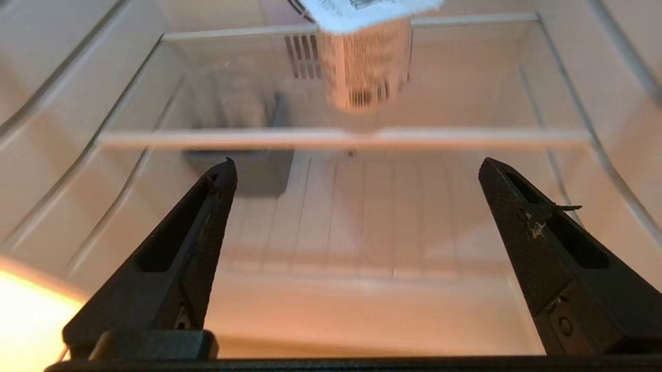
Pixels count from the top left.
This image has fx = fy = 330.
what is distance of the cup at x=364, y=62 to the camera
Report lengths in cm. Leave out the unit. 18.4
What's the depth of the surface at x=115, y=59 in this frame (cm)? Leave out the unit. 23.4
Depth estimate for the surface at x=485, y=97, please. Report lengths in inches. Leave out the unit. 12.6
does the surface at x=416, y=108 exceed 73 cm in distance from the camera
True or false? false
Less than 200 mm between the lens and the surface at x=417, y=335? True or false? false
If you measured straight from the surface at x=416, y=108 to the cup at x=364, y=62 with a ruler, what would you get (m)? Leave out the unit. 0.179
